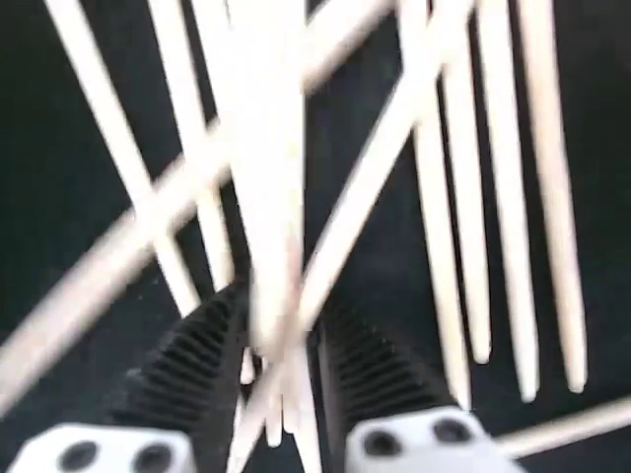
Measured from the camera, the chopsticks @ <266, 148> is 4.3in away.
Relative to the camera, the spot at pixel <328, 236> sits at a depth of 4.7in.
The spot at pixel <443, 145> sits 4.4in from the camera.
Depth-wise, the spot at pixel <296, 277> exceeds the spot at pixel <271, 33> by 1.1in.
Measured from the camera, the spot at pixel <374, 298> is 5.1in away.
